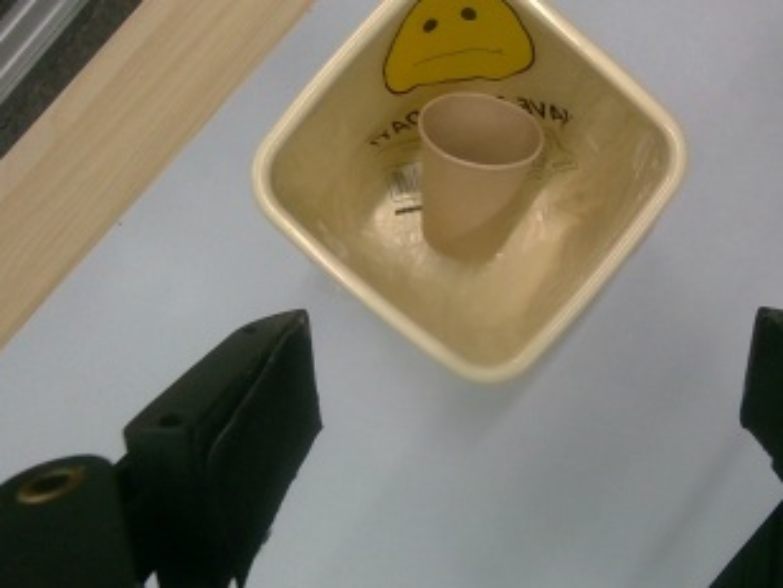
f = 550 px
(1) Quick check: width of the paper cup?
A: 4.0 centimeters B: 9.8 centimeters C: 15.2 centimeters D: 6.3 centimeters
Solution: D: 6.3 centimeters
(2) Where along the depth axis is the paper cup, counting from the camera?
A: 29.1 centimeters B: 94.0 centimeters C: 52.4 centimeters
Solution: A: 29.1 centimeters
